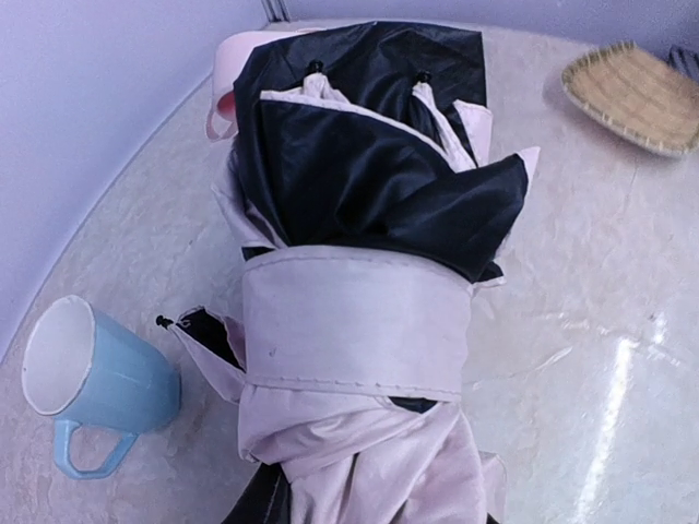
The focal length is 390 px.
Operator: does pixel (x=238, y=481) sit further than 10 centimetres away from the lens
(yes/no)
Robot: yes
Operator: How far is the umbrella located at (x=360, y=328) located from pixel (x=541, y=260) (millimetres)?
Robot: Best guess: 247 millimetres.
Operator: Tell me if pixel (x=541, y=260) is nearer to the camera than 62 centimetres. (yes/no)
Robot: yes
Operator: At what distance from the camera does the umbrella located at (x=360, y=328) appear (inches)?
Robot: Maybe 2.9 inches.
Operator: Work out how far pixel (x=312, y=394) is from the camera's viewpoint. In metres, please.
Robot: I'd estimate 0.070 metres.
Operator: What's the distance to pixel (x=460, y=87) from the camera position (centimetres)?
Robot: About 9.9 centimetres.
